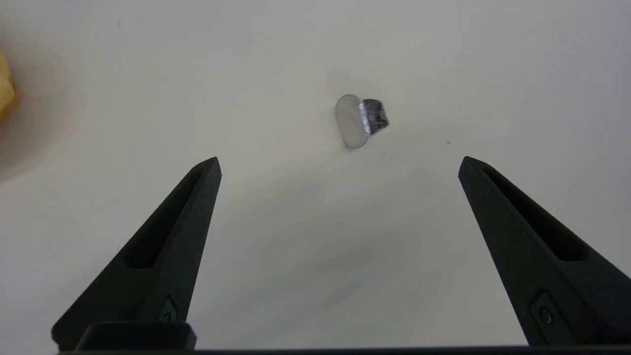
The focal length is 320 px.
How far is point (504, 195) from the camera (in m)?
0.095
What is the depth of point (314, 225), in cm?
23.5
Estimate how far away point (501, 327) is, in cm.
24.8
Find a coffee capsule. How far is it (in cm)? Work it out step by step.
Pixel: (362, 120)
Opposite edges: (338, 126), (384, 110)
Apparent size = sqrt((384 - 338)^2 + (126 - 110)^2) = 49 px
Real size ≈ 3.4 cm
Distance = focal length * real size / apparent size = 320 * 3.4 / 49 = 22.2 cm
